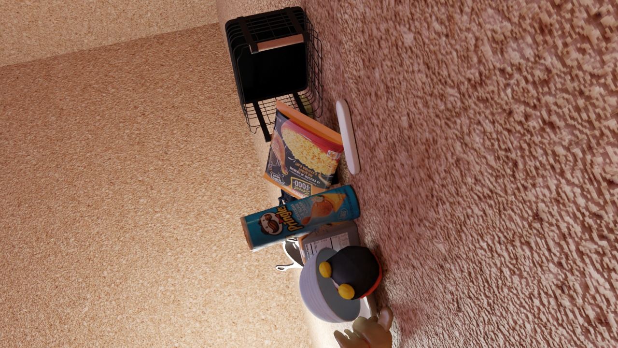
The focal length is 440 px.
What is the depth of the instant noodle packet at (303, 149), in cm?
91.4
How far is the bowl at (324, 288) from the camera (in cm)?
88.1
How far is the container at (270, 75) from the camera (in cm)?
89.9
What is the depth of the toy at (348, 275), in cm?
83.6
